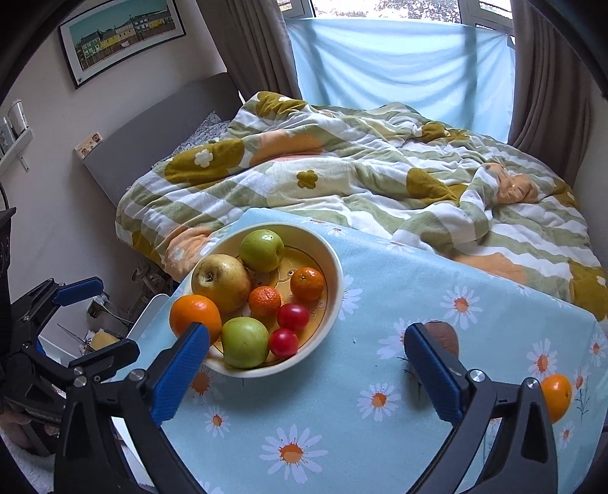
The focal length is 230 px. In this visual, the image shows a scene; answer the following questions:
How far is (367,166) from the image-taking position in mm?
650

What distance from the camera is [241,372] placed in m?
0.197

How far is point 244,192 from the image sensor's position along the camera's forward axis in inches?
27.80

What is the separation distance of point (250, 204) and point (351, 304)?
545 millimetres

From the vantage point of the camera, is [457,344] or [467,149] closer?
[457,344]

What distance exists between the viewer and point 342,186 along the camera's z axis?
651 mm

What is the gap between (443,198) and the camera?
52.1 centimetres

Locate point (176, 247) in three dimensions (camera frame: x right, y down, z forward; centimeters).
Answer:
(-42.3, -4.1, 68.9)

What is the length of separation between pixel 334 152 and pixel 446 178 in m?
0.403

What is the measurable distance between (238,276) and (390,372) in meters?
0.190

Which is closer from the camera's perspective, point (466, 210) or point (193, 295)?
point (193, 295)

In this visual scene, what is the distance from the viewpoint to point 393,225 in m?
0.530

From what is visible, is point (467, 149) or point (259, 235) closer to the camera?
point (259, 235)

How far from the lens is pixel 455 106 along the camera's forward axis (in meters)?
0.884

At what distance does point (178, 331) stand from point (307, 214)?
18.08 inches

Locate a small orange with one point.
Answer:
[556,391]

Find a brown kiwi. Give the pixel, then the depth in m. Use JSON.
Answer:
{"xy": [441, 333], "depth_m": 0.181}

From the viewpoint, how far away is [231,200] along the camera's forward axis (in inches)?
28.13

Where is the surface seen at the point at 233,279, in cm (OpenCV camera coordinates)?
(-7.7, 2.1, 24.3)

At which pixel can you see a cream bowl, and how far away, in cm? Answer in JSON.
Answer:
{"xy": [334, 274], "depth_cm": 24.8}
